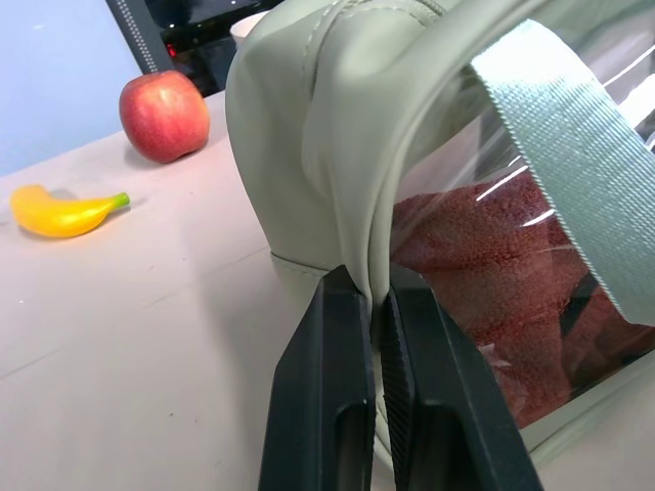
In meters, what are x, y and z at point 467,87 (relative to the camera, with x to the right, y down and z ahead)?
(0.026, -0.030, 0.076)

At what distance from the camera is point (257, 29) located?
0.108m

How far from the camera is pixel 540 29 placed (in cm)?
7.1

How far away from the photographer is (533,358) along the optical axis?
0.439 ft

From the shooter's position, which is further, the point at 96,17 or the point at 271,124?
the point at 96,17

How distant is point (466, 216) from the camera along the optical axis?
127 millimetres

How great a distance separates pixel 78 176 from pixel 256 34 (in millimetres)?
432

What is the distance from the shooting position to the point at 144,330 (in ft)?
0.775

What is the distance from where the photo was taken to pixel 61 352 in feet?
0.785

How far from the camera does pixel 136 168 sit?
42.6 centimetres

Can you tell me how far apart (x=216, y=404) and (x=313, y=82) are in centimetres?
15.3

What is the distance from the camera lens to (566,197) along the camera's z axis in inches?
3.02

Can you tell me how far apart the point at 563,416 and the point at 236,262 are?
0.196 meters

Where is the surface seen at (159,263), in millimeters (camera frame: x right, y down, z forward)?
(-119, 11, 285)

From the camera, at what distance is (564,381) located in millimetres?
138

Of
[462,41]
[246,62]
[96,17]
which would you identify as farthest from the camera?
[96,17]

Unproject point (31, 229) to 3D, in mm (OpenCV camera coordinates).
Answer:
(-252, -16, 340)

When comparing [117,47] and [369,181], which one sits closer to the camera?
[369,181]

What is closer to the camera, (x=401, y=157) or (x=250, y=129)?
(x=401, y=157)

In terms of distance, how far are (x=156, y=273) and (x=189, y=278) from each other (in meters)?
0.030

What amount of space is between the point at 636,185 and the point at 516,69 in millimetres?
31

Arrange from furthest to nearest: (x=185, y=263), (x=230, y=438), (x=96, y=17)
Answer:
(x=96, y=17) > (x=185, y=263) > (x=230, y=438)

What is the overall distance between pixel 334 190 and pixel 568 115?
0.149 feet
